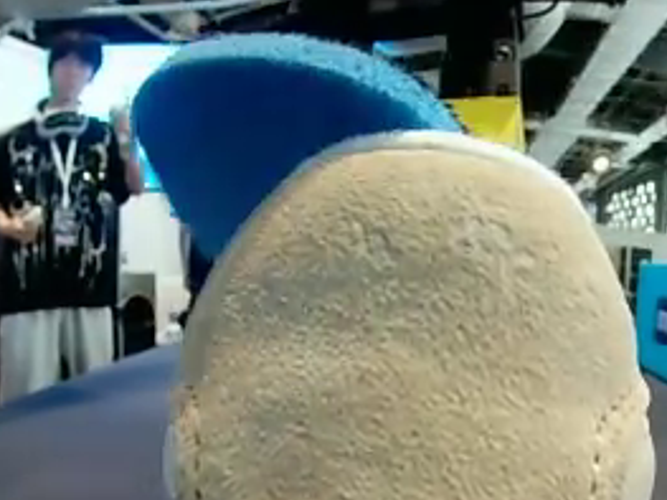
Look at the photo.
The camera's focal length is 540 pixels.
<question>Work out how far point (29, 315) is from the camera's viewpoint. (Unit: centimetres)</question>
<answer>About 156.7 centimetres.</answer>
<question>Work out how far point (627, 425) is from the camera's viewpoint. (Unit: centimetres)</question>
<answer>About 6.0 centimetres.</answer>
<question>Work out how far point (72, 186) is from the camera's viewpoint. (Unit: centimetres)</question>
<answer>About 165.7 centimetres.</answer>
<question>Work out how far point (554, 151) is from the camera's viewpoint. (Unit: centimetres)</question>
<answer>About 677.4 centimetres.</answer>
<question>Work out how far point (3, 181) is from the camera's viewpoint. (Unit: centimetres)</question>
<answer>About 156.1 centimetres.</answer>
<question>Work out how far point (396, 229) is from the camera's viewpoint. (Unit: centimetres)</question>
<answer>About 6.6 centimetres.</answer>
